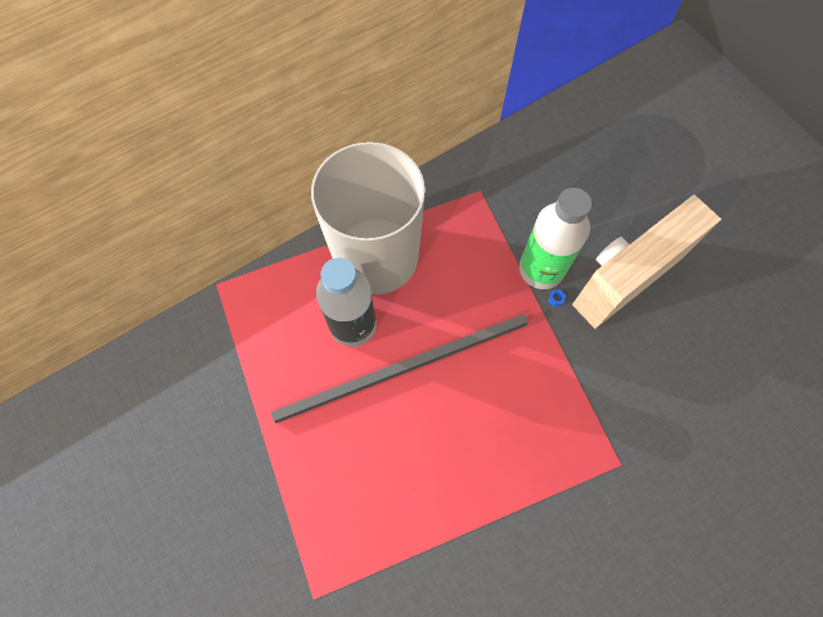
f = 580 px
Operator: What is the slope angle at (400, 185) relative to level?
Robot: 88°.
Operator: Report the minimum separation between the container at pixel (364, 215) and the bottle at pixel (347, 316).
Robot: 0.009 m.
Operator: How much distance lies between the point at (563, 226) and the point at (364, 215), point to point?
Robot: 0.232 m.
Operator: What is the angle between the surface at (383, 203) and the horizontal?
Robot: 88°.
